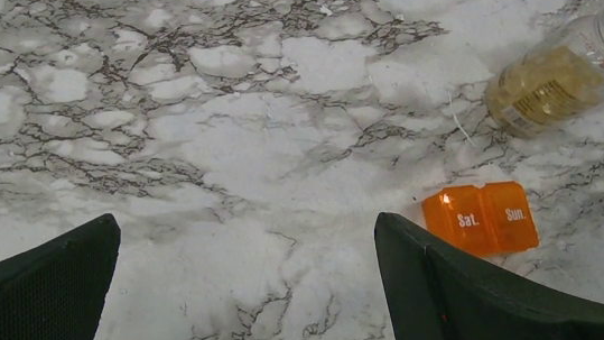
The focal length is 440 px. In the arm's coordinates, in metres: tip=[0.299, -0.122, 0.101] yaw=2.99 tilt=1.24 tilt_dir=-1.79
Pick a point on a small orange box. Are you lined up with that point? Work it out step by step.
Small orange box: at (486, 221)
Going straight down, the gripper lands at: (221, 262)
Gap right in the picture ≈ 0.144 m
Gap up in the picture ≈ 0.021 m
Picture right, in the arm's axes = (cos(yaw), sin(yaw)) = (cos(2.99), sin(2.99)) = (-0.989, 0.151)
Picture up, in the arm's axes = (-sin(yaw), cos(yaw)) = (-0.151, -0.989)
Move = gap right × picture right + gap up × picture up = 0.144 × (-0.989, 0.151) + 0.021 × (-0.151, -0.989) = (-0.146, 0.001) m
Goal = tip + move = (0.299, -0.122) + (-0.146, 0.001) = (0.153, -0.121) m
Length of the move = √((-0.146)² + 0.001²) = 0.146 m
Lined up (within 0.02 m)? 0.146 ≥ 0.02, so no
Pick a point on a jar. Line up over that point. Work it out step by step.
Jar: at (572, 72)
Going straight down, the gripper lands at: (221, 262)
Gap right in the picture ≈ 0.182 m
Gap up in the picture ≈ 0.097 m
Picture right, in the arm's axes = (cos(yaw), sin(yaw)) = (cos(2.99), sin(2.99)) = (-0.989, 0.151)
Picture up, in the arm's axes = (-sin(yaw), cos(yaw)) = (-0.151, -0.989)
Move = gap right × picture right + gap up × picture up = 0.182 × (-0.989, 0.151) + 0.097 × (-0.151, -0.989) = (-0.195, -0.068) m
Goal = tip + move = (0.299, -0.122) + (-0.195, -0.068) = (0.104, -0.190) m
Length of the move = √((-0.195)² + (-0.068)²) = 0.207 m
Lined up already (within 0.02 m)? 0.207 ≥ 0.02, so no
